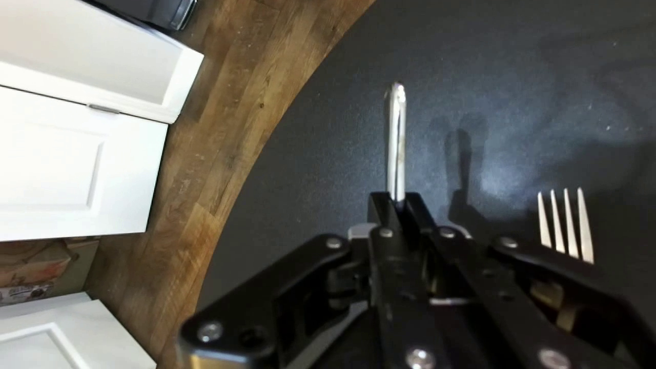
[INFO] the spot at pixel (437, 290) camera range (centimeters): 12.7
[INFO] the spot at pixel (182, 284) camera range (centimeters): 145.3
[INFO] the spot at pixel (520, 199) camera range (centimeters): 24.1
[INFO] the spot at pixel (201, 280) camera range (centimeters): 140.5
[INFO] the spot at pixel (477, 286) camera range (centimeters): 9.3
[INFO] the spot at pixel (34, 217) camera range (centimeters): 118.5
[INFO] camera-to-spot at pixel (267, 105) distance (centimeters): 130.4
